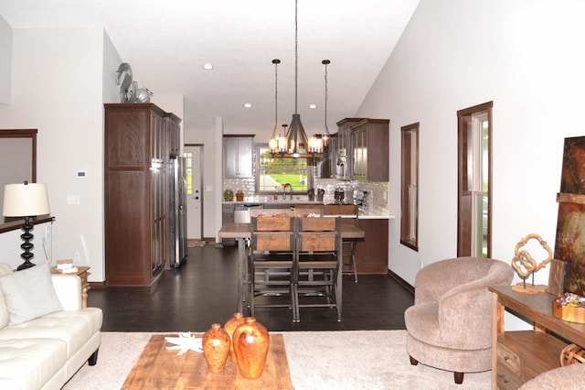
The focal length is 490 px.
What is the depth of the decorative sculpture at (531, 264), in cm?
308.4
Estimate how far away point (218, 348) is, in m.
2.436
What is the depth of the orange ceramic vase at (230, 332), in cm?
268.2
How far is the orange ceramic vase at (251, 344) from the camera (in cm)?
237.7
